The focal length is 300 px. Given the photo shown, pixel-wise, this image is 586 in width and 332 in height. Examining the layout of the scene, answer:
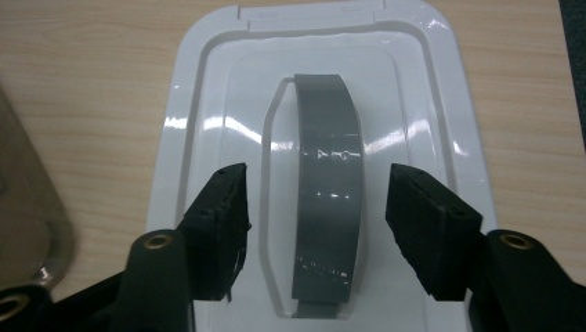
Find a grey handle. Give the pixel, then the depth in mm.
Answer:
[329, 192], 118 mm

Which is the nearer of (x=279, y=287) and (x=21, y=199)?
(x=279, y=287)

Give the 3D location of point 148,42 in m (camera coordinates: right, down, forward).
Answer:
(-0.100, -0.086, 0.208)

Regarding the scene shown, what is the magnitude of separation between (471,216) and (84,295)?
0.085m

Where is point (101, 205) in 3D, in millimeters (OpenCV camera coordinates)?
(-110, 23, 173)

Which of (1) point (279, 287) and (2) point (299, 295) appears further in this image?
(1) point (279, 287)

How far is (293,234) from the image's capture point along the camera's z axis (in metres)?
0.156

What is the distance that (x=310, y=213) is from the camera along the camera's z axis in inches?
4.62

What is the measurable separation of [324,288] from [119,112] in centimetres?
16.5

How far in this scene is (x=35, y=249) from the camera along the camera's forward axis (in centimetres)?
16.7

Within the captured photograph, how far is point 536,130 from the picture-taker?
0.526 ft

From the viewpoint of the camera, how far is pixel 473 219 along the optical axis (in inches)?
2.66

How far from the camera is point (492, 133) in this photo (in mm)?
162

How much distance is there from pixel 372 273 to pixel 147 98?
0.170 m

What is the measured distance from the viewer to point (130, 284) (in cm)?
5.7

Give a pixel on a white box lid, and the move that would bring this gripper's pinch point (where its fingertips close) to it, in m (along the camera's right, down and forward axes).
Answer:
[208, 83], offset (-0.063, -0.059, 0.079)

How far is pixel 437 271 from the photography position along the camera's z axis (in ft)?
0.239

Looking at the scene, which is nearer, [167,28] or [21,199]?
[21,199]

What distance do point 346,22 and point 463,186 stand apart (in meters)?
0.122
